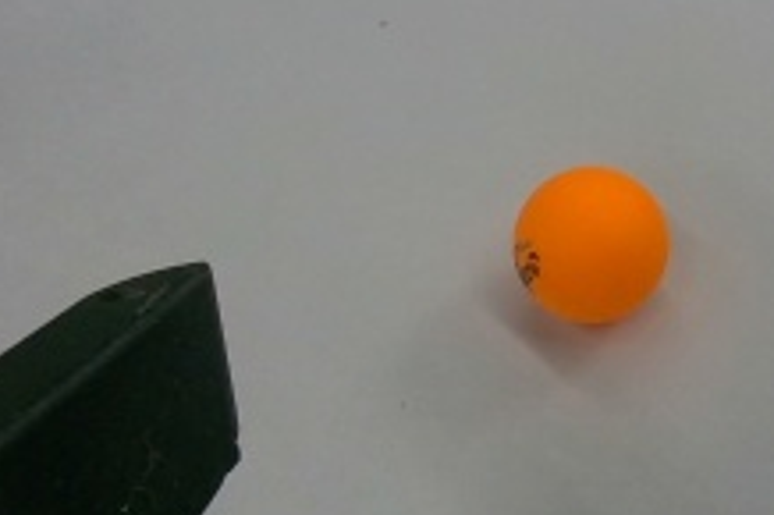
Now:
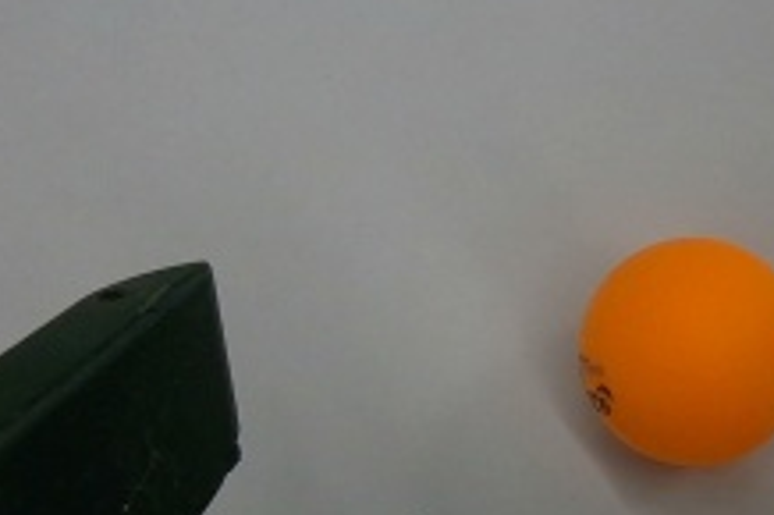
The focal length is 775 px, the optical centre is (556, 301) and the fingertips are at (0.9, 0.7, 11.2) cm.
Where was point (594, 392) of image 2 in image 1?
[526, 263]
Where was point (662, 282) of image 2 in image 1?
[567, 187]
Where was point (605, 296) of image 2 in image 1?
[530, 206]
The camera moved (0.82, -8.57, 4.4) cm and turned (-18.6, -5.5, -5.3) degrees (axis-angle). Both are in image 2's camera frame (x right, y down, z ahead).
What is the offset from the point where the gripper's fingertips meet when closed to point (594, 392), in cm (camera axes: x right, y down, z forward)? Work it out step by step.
Match in image 1: (526, 263)
Lens distortion: small
With the camera's turn undone = (526, 263) rotated by (18.6, 5.5, 5.3) degrees = (618, -2)
Disparity in y = -2 − 392 = -394 px
Pixels from centre = -2 − 301 = -303 px
Depth = (focal length × move down − pixels from centre × move ahead) / disparity = (775 × (-8.57) − (-303) × 4.4) / (-394) = (-6641.75 − (-1333.2)) / (-394) = -5308.55 / (-394) = 13.5 cm
Right of the camera = (x − centre x) × depth / focal length = (594 − 556) × 13.5 / 775 = 0.7 cm
Down from the camera = (y − centre y) × depth / focal length = (392 − 301) × 13.5 / 775 = 1.6 cm
From the fingertips = (right, down, depth) − fingertips = (0.7, 1.6, 13.5) − (0.9, 0.7, 11.2) = (-0.2, 0.9, 2.3) cm
Would the fingertips close on that exact spot? no
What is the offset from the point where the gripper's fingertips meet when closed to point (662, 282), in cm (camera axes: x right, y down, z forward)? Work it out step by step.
Match in image 1: (567, 187)
Lens distortion: small
With the camera's turn undone = (567, 187) rotated by (18.6, 5.5, 5.3) degrees = (672, -90)
Disparity in y = -90 − 282 = -372 px
Pixels from centre = -90 − 301 = -391 px
Depth = (focal length × move down − pixels from centre × move ahead) / disparity = (775 × (-8.57) − (-391) × 4.4) / (-372) = (-6641.75 − (-1720.4)) / (-372) = -4921.35 / (-372) = 13.2 cm
Right of the camera = (x − centre x) × depth / focal length = (662 − 556) × 13.2 / 775 = 1.8 cm
Down from the camera = (y − centre y) × depth / focal length = (282 − 301) × 13.2 / 775 = -0.3 cm
From the fingertips = (right, down, depth) − fingertips = (1.8, -0.3, 13.2) − (0.9, 0.7, 11.2) = (0.9, -1.0, 2.0) cm
Would the fingertips close on that exact spot? no
